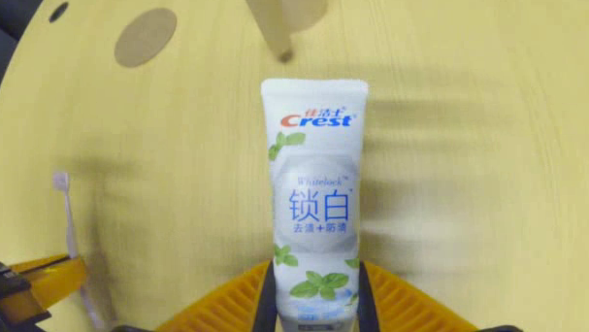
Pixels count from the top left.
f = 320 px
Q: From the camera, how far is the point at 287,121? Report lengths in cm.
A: 12 cm
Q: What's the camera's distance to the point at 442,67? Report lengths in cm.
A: 23 cm
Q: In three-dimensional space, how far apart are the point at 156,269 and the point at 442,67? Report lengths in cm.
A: 31 cm
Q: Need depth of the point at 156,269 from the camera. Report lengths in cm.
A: 24 cm
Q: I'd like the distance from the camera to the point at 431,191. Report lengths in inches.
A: 8 in
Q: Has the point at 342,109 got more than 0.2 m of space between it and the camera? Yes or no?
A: no
